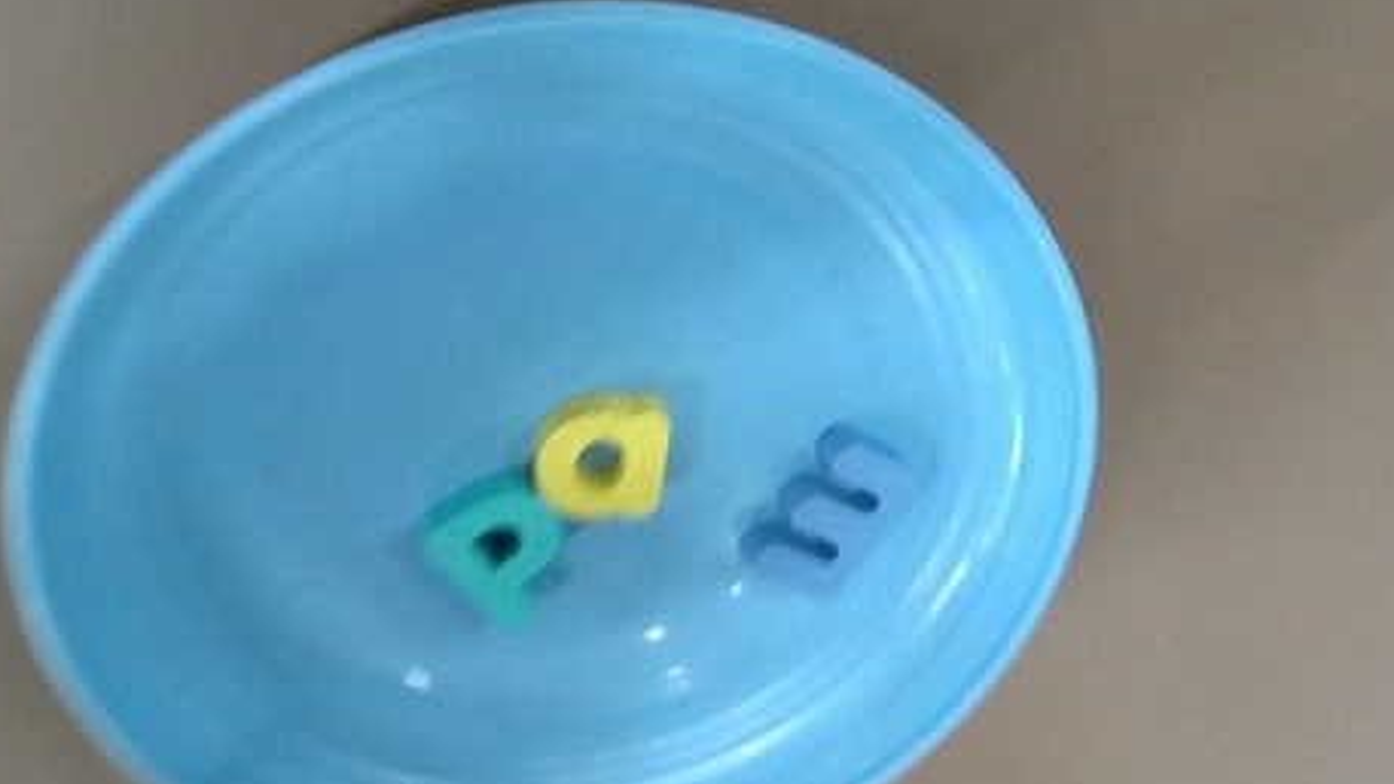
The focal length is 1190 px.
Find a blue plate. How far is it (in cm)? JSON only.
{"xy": [489, 218], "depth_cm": 20.3}
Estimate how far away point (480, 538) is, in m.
0.235
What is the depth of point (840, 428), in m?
0.234
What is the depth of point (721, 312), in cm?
21.9
